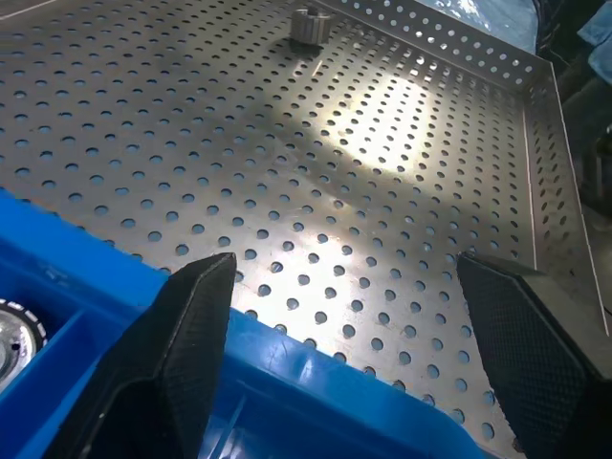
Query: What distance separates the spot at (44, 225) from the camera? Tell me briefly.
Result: Roughly 0.106 metres from the viewpoint.
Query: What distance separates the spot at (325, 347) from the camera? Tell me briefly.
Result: Roughly 0.172 metres from the viewpoint.
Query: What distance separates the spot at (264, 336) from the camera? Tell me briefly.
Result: Roughly 0.104 metres from the viewpoint.
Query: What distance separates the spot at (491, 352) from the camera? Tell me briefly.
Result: Roughly 0.083 metres from the viewpoint.
